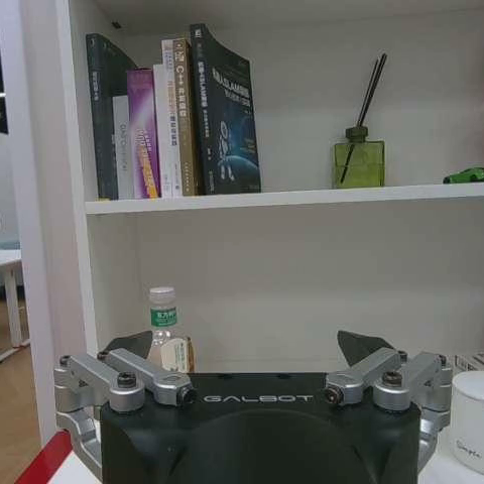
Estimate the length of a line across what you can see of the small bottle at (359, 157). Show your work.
Real size: about 9.1 cm
Opposite edges: (334, 157), (383, 157)
Apparent size = 383 - 334 = 49 px
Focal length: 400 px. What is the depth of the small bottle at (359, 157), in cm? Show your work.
Distance = focal length * real size / apparent size = 400 * 9.1 / 49 = 74.3 cm
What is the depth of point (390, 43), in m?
0.745
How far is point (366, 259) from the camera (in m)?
0.800
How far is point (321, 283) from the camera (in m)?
0.813
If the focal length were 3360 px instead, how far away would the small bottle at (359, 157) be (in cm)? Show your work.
Distance = focal length * real size / apparent size = 3360 * 9.1 / 49 = 624.0 cm
